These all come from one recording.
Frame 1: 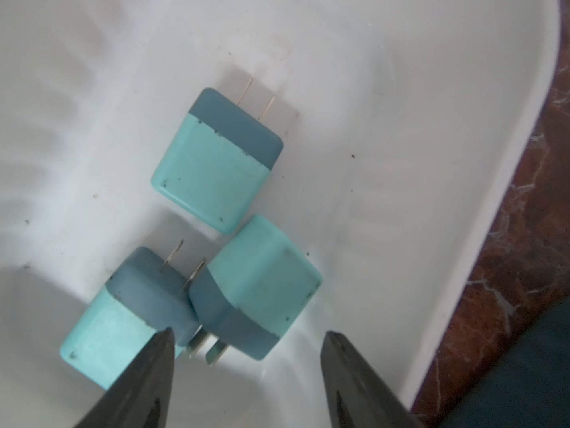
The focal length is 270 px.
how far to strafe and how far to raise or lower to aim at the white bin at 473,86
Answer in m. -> right: 0.085 and up: 0.075
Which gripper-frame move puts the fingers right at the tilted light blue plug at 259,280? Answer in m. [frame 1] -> right: 0.005, up: 0.005 and forward: 0.024
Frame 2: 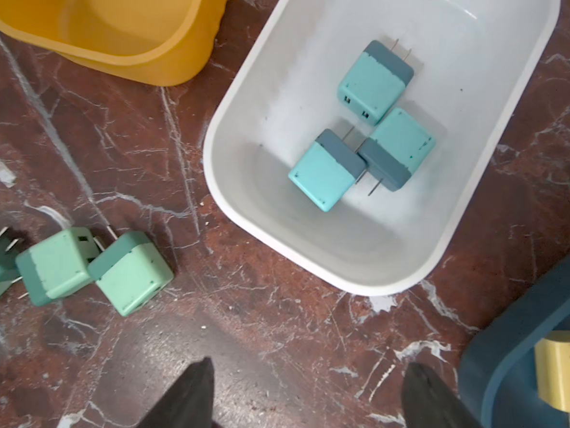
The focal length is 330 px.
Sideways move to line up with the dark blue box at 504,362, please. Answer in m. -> right: 0.114
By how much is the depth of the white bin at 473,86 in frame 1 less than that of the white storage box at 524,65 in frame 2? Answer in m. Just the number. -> 0.099
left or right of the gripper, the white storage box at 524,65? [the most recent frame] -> right
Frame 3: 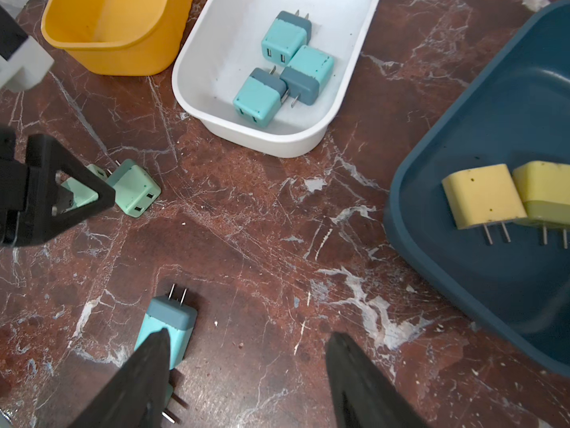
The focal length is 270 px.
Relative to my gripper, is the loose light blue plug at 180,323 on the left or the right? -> left
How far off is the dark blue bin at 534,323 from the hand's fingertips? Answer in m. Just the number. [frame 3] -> 0.251
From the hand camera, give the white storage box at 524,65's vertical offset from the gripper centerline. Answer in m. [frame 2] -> up: 0.063
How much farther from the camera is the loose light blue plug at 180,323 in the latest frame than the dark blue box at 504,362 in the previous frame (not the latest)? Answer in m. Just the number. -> 0.048
